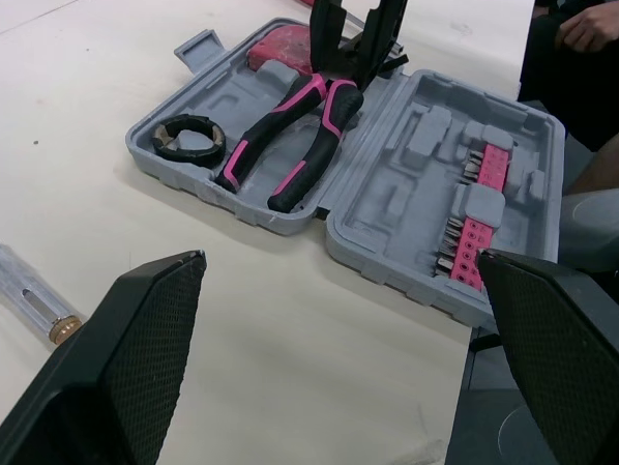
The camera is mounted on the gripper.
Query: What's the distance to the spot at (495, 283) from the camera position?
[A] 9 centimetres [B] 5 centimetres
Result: A
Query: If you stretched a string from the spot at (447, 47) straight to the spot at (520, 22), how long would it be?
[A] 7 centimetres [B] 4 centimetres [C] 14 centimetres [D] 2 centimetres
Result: C
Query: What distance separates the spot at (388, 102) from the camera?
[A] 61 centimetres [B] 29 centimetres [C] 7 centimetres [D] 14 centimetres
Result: B
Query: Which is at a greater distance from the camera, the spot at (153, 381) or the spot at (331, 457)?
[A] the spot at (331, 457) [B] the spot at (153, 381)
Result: A
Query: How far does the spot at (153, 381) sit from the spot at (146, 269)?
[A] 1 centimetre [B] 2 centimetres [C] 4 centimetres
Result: B
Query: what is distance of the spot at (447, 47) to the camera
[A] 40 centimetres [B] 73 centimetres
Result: A
